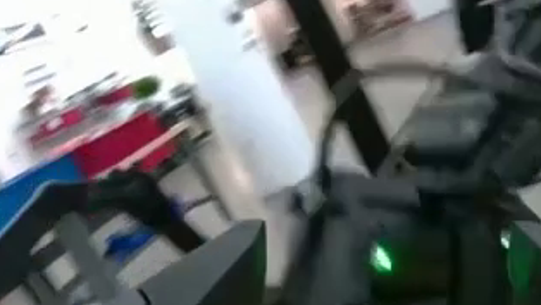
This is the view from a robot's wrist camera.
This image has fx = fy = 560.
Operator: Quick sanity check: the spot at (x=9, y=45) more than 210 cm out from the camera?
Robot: Yes.
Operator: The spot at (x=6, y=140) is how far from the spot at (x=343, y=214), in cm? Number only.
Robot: 552.9
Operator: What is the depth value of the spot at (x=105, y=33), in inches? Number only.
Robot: 207.4
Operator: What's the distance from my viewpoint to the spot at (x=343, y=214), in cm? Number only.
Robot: 27.1
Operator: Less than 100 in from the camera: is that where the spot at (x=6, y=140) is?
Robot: No.
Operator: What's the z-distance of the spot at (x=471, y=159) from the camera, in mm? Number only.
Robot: 279
